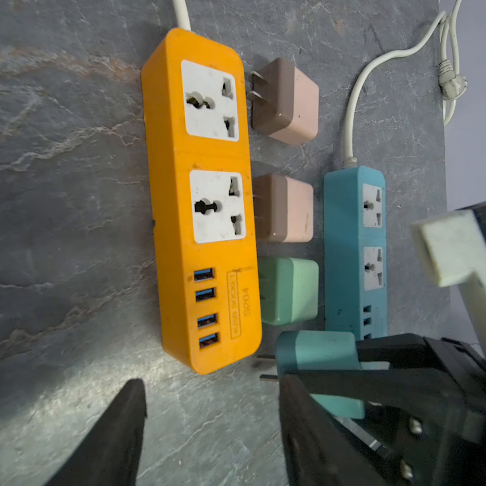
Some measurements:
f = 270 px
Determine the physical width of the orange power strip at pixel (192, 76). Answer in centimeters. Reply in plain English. The real width of the orange power strip at pixel (192, 76) is roughly 5.6 cm.
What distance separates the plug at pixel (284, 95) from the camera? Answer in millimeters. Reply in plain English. The estimated depth of the plug at pixel (284, 95) from the camera is 180 mm.
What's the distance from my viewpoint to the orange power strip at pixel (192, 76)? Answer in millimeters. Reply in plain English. In camera coordinates, the orange power strip at pixel (192, 76) has a depth of 134 mm.
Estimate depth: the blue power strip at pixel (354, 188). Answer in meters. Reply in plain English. Seen from the camera, the blue power strip at pixel (354, 188) lies at a depth of 0.225 m.
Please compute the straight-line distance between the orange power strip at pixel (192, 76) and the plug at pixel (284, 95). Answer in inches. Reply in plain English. The 3D distance between the orange power strip at pixel (192, 76) and the plug at pixel (284, 95) comes to 2.9 in.
